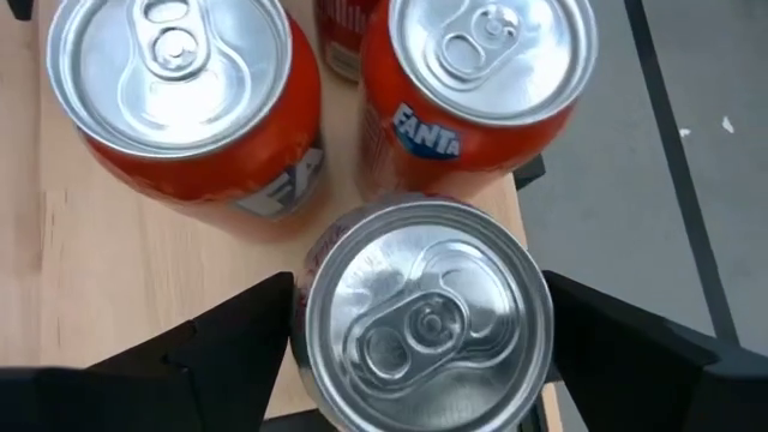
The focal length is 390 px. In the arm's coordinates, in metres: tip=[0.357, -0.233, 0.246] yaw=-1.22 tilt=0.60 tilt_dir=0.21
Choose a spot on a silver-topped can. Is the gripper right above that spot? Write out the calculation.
Silver-topped can: at (429, 318)
Where the gripper would land: (419, 284)
Gap right in the picture ≈ -0.003 m
Gap up in the picture ≈ -0.008 m
Picture right, in the arm's axes = (cos(yaw), sin(yaw)) = (cos(-1.22), sin(-1.22)) = (0.344, -0.939)
Picture up, in the arm's axes = (-sin(yaw), cos(yaw)) = (0.939, 0.344)
Move = gap right × picture right + gap up × picture up = -0.003 × (0.344, -0.939) + (-0.008) × (0.939, 0.344) = (-0.009, 0.000) m
New position = tip + move = (0.357, -0.233) + (-0.009, 0.000) = (0.348, -0.233) m
Length of the move = √((-0.009)² + 0.000²) = 0.009 m
Lined up (within 0.02 m)? 0.009 < 0.02, so yes
